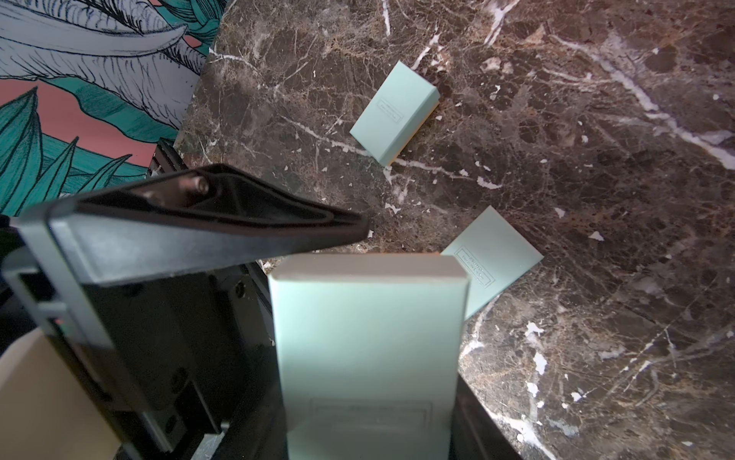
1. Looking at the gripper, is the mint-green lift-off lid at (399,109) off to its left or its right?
right
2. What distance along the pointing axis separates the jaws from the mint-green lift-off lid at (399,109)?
21.1 cm
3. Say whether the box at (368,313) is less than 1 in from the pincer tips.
no
